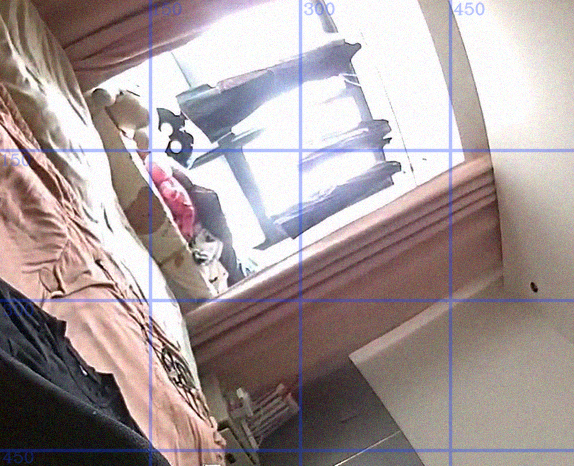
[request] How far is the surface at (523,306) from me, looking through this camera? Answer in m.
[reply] I'd estimate 2.59 metres.
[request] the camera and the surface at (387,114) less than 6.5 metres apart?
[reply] yes
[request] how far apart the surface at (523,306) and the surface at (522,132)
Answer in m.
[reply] About 1.15 metres, straight-line.
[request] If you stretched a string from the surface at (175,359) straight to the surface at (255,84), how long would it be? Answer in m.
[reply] Just about 1.45 metres.
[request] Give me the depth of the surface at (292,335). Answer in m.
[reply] Approximately 2.33 metres.
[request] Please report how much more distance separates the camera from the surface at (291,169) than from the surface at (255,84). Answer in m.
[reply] 0.44 metres farther.
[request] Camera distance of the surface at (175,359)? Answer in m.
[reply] Roughly 1.26 metres from the viewpoint.
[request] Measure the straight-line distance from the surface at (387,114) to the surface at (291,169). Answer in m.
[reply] Just about 0.77 metres.
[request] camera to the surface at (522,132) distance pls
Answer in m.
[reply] It's roughly 1.98 metres from the lens.
